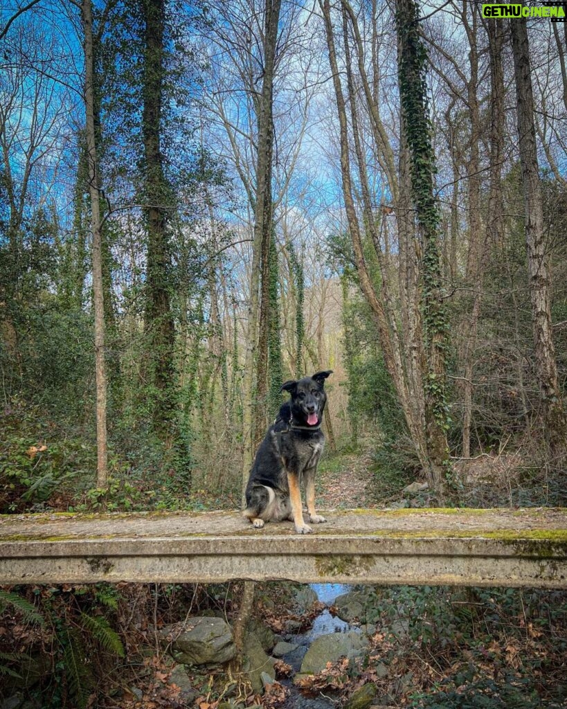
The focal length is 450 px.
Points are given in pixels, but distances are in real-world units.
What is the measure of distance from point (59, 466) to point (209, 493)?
183 inches

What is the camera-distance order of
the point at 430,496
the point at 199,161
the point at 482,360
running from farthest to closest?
the point at 199,161
the point at 482,360
the point at 430,496

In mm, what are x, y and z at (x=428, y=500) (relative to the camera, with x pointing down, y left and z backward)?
(2470, -2453, -7512)

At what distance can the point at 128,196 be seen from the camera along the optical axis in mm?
12328

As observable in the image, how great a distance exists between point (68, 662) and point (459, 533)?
152 inches

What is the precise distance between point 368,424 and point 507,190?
11.3 metres

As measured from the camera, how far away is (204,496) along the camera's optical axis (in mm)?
10039

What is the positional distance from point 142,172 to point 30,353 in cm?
578

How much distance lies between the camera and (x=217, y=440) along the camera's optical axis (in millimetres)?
12797

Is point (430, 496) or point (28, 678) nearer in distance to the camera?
point (28, 678)

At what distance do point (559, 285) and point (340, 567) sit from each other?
10896mm

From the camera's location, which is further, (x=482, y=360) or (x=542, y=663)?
(x=482, y=360)

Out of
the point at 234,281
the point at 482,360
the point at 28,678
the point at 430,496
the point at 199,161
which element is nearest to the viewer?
the point at 28,678

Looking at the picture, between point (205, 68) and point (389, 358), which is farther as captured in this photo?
point (205, 68)

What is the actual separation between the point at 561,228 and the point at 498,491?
8.18 m

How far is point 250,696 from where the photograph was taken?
5.39 metres

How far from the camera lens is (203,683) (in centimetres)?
545

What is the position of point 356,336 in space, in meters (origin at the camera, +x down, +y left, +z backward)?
(-0.87, -3.46, -21.19)

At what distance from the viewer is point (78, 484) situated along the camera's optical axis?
6.55m

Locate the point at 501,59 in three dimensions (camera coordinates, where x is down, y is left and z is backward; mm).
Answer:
(-8311, -6153, -12562)

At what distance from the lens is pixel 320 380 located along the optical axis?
14.9 ft

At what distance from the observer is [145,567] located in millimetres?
3910

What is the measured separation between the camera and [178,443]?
38.9 ft
